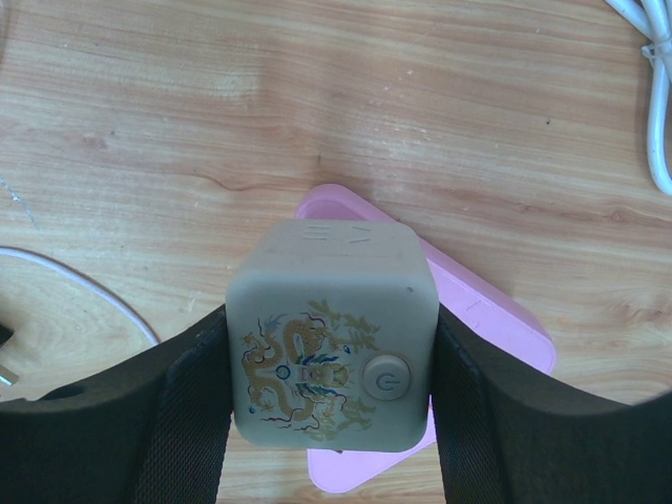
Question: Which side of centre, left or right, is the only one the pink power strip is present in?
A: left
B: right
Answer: B: right

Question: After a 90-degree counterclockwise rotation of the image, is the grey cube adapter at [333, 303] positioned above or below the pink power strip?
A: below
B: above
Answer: A: below

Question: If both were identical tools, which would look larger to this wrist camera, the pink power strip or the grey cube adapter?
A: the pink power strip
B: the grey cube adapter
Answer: B: the grey cube adapter

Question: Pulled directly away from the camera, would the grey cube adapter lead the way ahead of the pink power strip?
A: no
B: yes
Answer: A: no

